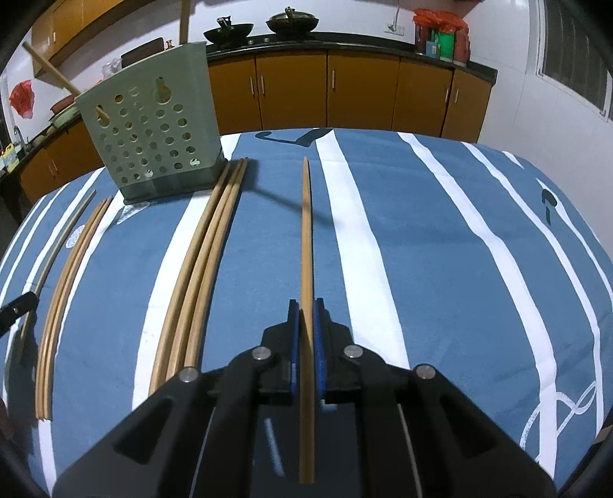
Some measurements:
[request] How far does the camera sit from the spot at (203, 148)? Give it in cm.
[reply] 18.6 centimetres
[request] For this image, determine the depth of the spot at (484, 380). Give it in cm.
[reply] 9.4 centimetres
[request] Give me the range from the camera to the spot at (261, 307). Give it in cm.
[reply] 13.6 centimetres
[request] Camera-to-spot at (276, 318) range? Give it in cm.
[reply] 13.1 centimetres
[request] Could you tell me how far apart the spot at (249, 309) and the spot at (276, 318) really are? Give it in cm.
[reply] 1.7 centimetres
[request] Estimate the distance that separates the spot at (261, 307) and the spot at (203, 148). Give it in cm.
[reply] 15.2 centimetres
